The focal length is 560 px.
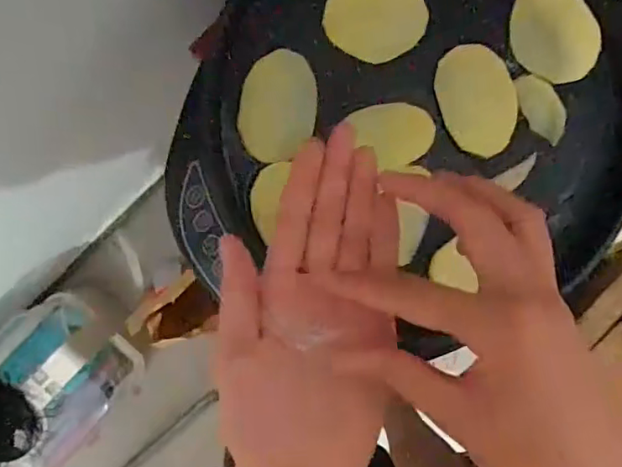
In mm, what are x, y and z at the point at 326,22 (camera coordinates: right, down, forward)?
(12, -154, 412)

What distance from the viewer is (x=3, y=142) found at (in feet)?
3.046

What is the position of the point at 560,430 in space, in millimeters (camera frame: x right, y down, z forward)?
(89, 70, 201)

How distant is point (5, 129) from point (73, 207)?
19.6 centimetres

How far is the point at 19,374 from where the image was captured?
88.7 cm

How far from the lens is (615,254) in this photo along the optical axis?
1.491 ft

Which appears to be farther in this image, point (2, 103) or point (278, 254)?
point (2, 103)

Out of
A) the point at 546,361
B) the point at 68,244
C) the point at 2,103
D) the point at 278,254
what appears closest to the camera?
the point at 546,361

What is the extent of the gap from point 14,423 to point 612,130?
0.872 metres

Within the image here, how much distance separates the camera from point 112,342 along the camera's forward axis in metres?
1.006

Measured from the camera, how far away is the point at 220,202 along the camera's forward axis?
16.16 inches

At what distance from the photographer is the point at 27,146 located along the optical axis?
3.123 ft

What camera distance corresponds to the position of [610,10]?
427mm

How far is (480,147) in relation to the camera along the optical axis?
430 millimetres

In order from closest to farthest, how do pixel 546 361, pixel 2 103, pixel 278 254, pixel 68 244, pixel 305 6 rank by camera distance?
1. pixel 546 361
2. pixel 278 254
3. pixel 305 6
4. pixel 2 103
5. pixel 68 244

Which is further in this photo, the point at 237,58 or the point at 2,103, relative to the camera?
the point at 2,103

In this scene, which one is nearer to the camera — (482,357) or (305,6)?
(482,357)

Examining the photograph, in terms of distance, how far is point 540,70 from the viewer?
432 mm

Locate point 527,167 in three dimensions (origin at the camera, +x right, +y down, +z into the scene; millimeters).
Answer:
(170, -52, 442)

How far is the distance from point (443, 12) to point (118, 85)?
0.825m

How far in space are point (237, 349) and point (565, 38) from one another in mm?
352

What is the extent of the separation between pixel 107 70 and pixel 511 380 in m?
1.025

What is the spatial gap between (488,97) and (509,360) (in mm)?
271
